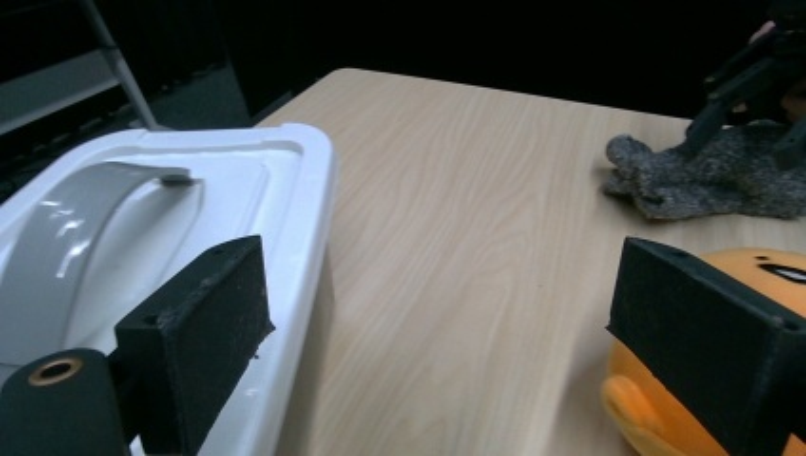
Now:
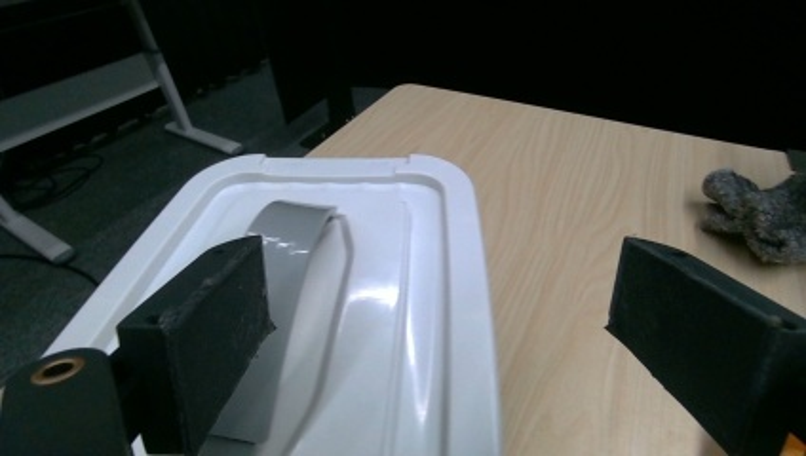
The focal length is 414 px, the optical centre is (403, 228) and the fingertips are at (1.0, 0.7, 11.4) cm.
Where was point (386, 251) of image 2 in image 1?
[232, 209]
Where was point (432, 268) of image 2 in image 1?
[274, 222]
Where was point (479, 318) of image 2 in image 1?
[298, 260]
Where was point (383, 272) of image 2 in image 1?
[224, 227]
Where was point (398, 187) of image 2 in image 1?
[265, 153]
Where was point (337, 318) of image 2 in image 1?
[169, 267]
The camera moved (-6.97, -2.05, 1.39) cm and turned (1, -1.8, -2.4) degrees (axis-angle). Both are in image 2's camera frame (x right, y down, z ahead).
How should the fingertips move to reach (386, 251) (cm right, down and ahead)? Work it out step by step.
In image 1: (232, 209)
Lens distortion: small
Without the rotation = (232, 209) rotated by (-1, 1.8, 2.4) degrees = (248, 210)
Shift in x = 248 - 386 = -138 px
Pixels from centre = 248 - 403 = -155 px
Depth = (focal length * move right - pixels from centre * move ahead) / shift = (414 * (-6.97) - (-155) * 1.39) / (-138) = (-2885.58 - (-215.45)) / (-138) = -2670.13 / (-138) = 19.3 cm
Right of the camera = (x - centre x) * depth / focal length = (386 - 403) * 19.3 / 414 = -0.8 cm
Down from the camera = (y - centre y) * depth / focal length = (251 - 228) * 19.3 / 414 = 1.1 cm
From the fingertips = (right, down, depth) - fingertips = (-0.8, 1.1, 19.3) - (1.0, 0.7, 11.4) = (-1.8, 0.4, 7.9) cm
Is that point where the fingertips would close? no
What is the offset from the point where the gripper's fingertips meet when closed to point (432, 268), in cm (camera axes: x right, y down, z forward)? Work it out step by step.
In image 1: (274, 222)
Lens distortion: small
Without the rotation = (274, 222) rotated by (-1, 1.8, 2.4) degrees = (288, 224)
Shift in x = 288 - 432 = -144 px
Pixels from centre = 288 - 403 = -115 px
Depth = (focal length * move right - pixels from centre * move ahead) / shift = (414 * (-6.97) - (-115) * 1.39) / (-144) = (-2885.58 - (-159.85)) / (-144) = -2725.73 / (-144) = 18.9 cm
Right of the camera = (x - centre x) * depth / focal length = (432 - 403) * 18.9 / 414 = 1.3 cm
Down from the camera = (y - centre y) * depth / focal length = (268 - 228) * 18.9 / 414 = 1.8 cm
From the fingertips = (right, down, depth) - fingertips = (1.3, 1.8, 18.9) - (1.0, 0.7, 11.4) = (0.3, 1.1, 7.5) cm
Is that point where the fingertips would close? no
